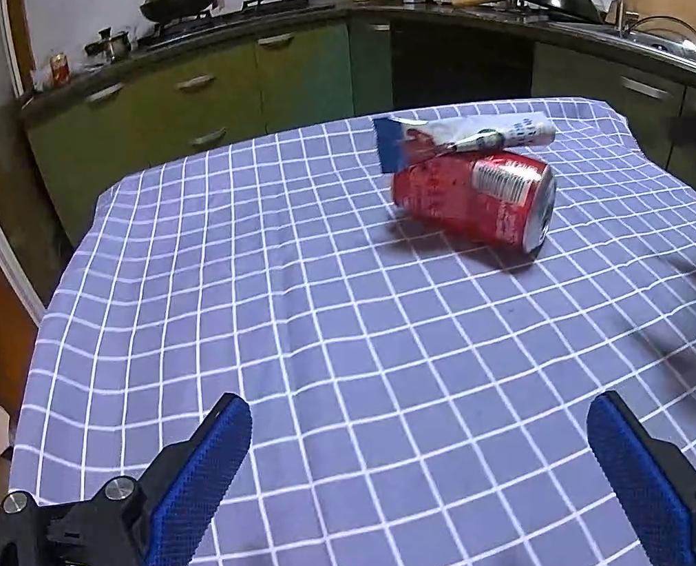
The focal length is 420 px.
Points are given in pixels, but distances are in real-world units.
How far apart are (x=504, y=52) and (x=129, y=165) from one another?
4.068ft

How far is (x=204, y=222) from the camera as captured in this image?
0.368m

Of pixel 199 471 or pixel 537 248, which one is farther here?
pixel 537 248

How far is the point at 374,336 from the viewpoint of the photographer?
0.795 feet

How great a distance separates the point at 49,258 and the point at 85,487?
1.230m

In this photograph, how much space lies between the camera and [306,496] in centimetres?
17.4

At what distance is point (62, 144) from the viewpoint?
1.125m

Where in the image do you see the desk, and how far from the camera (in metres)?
(350, 382), 0.220 metres

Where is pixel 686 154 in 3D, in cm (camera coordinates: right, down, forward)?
(67.7, -27.0, 62.9)

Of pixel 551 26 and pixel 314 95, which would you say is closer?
pixel 551 26

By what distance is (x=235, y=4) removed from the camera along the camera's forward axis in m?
1.563

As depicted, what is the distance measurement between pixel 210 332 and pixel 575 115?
1.665ft

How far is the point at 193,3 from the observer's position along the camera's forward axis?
126.6cm

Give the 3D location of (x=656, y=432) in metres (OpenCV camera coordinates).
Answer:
(0.154, 0.078, 0.164)

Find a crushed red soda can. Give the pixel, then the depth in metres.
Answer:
(477, 199), 0.265 metres

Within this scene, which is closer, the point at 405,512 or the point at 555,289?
the point at 405,512

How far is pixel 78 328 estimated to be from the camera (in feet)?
0.827

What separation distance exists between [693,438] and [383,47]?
148.7 cm

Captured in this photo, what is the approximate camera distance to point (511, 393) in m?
0.201
